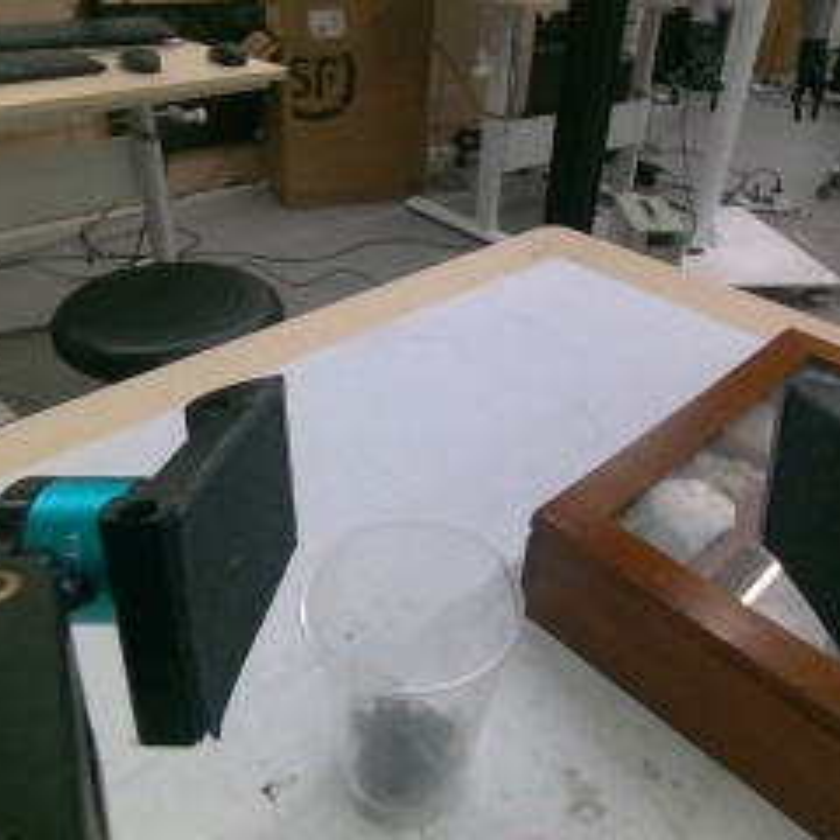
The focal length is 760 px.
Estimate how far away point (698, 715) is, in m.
0.298
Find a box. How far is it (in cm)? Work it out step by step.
Pixel: (344, 110)
Edges: (267, 103), (425, 103)
Apparent span = 425 - 267 = 158 px
True span: about 52.7 cm
Depth = focal length * true span / apparent span = 760 * 52.7 / 158 = 253.5 cm
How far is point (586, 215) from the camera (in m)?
1.587
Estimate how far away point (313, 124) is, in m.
2.460
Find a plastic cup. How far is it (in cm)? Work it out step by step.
Pixel: (414, 596)
Edges: (348, 794), (439, 525)
Apparent span = sqrt((439 - 348)^2 + (794 - 525)^2) = 284 px
True span: about 10.0 cm
Depth = focal length * true span / apparent span = 760 * 10.0 / 284 = 26.8 cm
